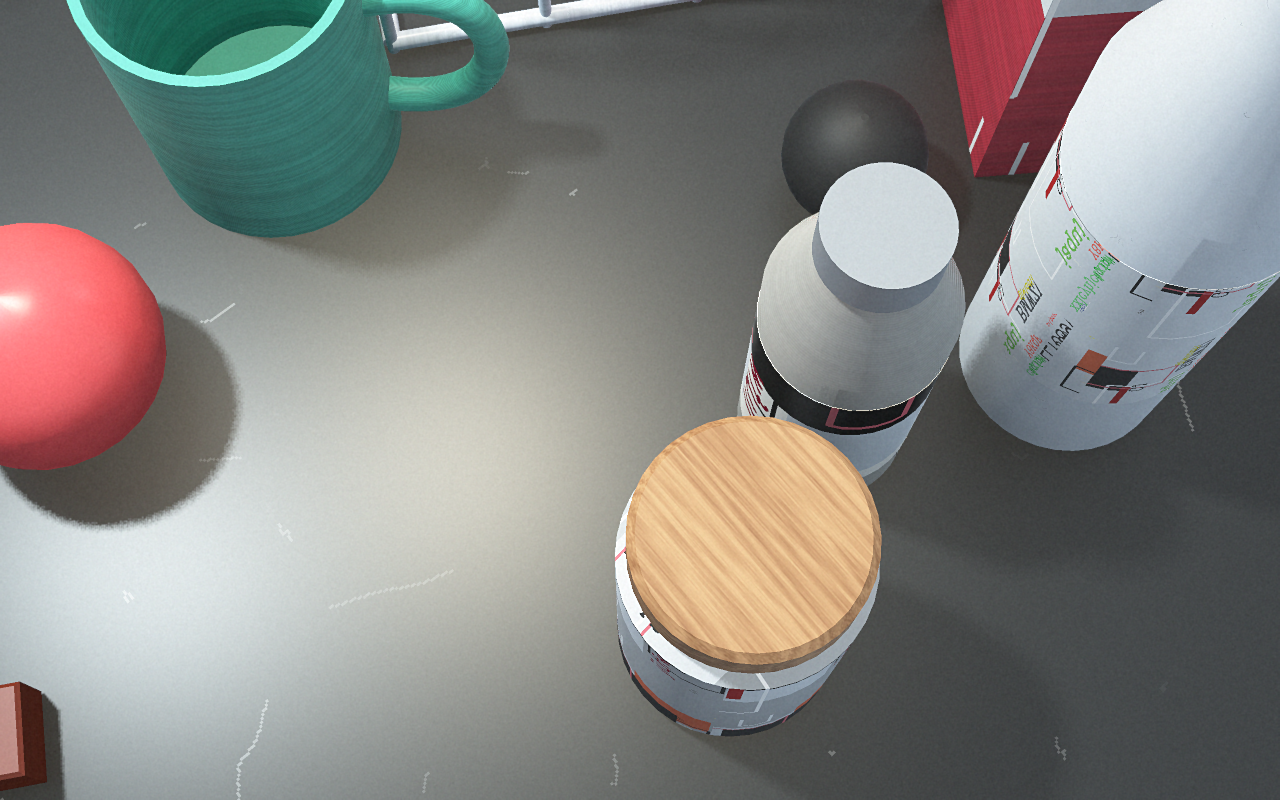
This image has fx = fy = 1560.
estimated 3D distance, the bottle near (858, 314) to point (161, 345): 19.5 cm.
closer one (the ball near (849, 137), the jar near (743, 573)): The jar.
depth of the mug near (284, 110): 40.8 cm.
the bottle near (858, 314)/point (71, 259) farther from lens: Point (71, 259).
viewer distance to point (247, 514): 44.1 cm.
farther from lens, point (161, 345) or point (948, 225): Point (161, 345).
